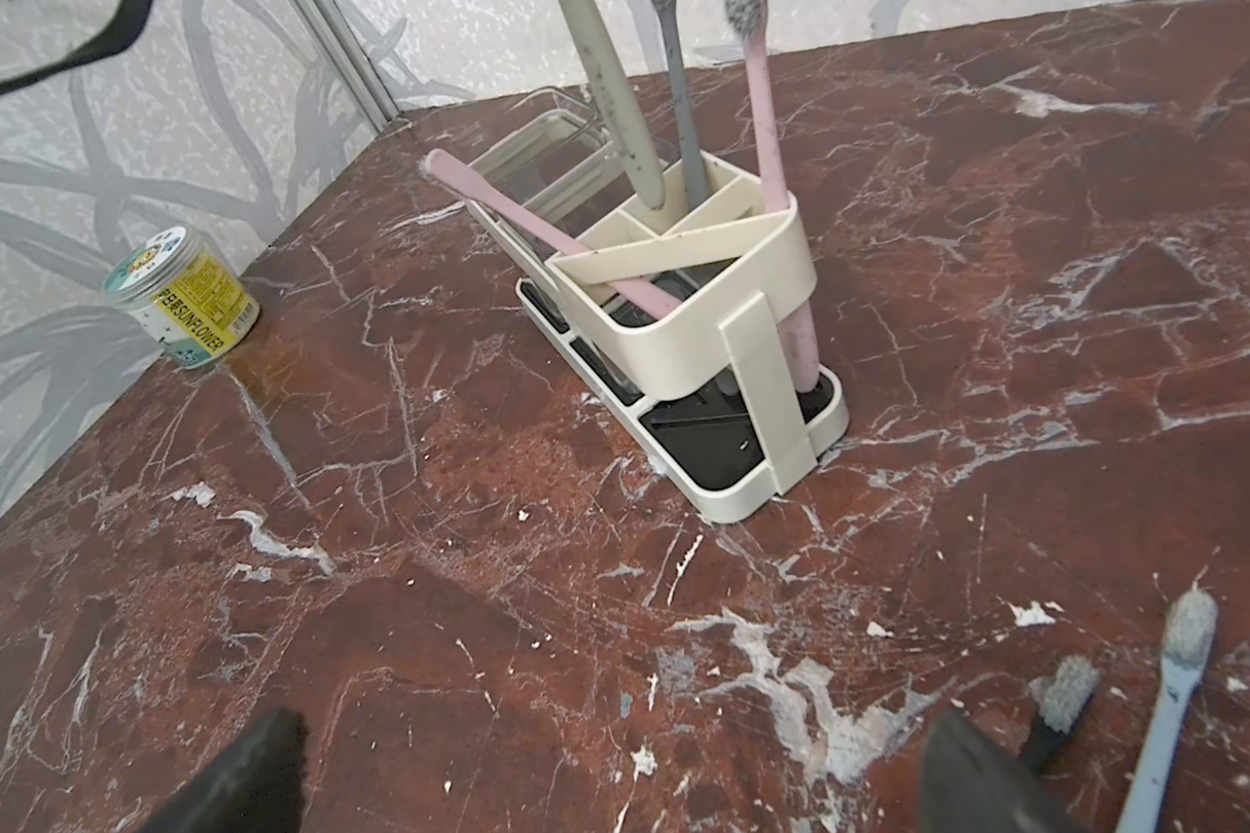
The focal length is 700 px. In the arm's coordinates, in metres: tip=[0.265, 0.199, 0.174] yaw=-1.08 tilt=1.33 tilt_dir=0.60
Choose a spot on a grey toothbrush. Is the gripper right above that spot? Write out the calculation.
Grey toothbrush: pixel (688, 140)
Going straight down, the gripper lands: below the image
Error right in the image ~ 0.018 m
Error up in the image ~ 0.224 m
Image right, in the arm's axes = (cos(yaw), sin(yaw)) = (cos(-1.08), sin(-1.08)) = (0.471, -0.882)
Image up, in the arm's axes = (-sin(yaw), cos(yaw)) = (0.882, 0.471)
Move = error right * image right + error up * image up = 0.018 * (0.471, -0.882) + 0.224 * (0.882, 0.471) = (0.206, 0.090) m
Target = tip + move = (0.265, 0.199) + (0.206, 0.090) = (0.471, 0.289) m
Distance to move = sqrt(0.206**2 + 0.090**2) = 0.225 m
Lined up (within 0.02 m)? 0.225 >= 0.02, so no
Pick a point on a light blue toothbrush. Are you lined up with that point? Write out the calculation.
Light blue toothbrush: pixel (1159, 746)
Going straight down, the gripper lands: below the image
Error right in the image ~ 0.103 m
Error up in the image ~ 0.042 m
Image right, in the arm's axes = (cos(yaw), sin(yaw)) = (cos(-1.08), sin(-1.08)) = (0.471, -0.882)
Image up, in the arm's axes = (-sin(yaw), cos(yaw)) = (0.882, 0.471)
Move = error right * image right + error up * image up = 0.103 * (0.471, -0.882) + 0.042 * (0.882, 0.471) = (0.086, -0.071) m
Target = tip + move = (0.265, 0.199) + (0.086, -0.071) = (0.351, 0.128) m
Distance to move = sqrt(0.086**2 + (-0.071)**2) = 0.112 m
Lined up (within 0.02 m)? 0.112 >= 0.02, so no
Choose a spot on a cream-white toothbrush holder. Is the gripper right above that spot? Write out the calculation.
Cream-white toothbrush holder: pixel (761, 277)
Going straight down, the gripper lands: below the image
Error right in the image ~ 0.032 m
Error up in the image ~ 0.159 m
Image right, in the arm's axes = (cos(yaw), sin(yaw)) = (cos(-1.08), sin(-1.08)) = (0.471, -0.882)
Image up, in the arm's axes = (-sin(yaw), cos(yaw)) = (0.882, 0.471)
Move = error right * image right + error up * image up = 0.032 * (0.471, -0.882) + 0.159 * (0.882, 0.471) = (0.155, 0.047) m
Target = tip + move = (0.265, 0.199) + (0.155, 0.047) = (0.420, 0.246) m
Distance to move = sqrt(0.155**2 + 0.047**2) = 0.162 m
Lined up (within 0.02 m)? 0.162 >= 0.02, so no
